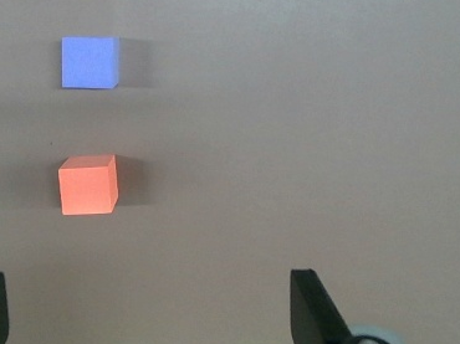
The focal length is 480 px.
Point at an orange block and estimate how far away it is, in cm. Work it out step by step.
Pixel: (87, 176)
Endpoints: (86, 155), (90, 214)
Apparent span = √((90 - 86)² + (214 - 155)²) = 59 px
Real span ≈ 7.5 cm
Distance = focal length × real span / apparent span = 480 × 7.5 / 59 = 61.0 cm
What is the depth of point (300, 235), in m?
0.662
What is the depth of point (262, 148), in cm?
64.3
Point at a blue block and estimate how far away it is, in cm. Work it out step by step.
Pixel: (91, 58)
Endpoints: (62, 62), (118, 62)
Apparent span = 118 - 62 = 56 px
Real span ≈ 6.6 cm
Distance = focal length × real span / apparent span = 480 × 6.6 / 56 = 56.6 cm
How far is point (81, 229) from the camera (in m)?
0.669
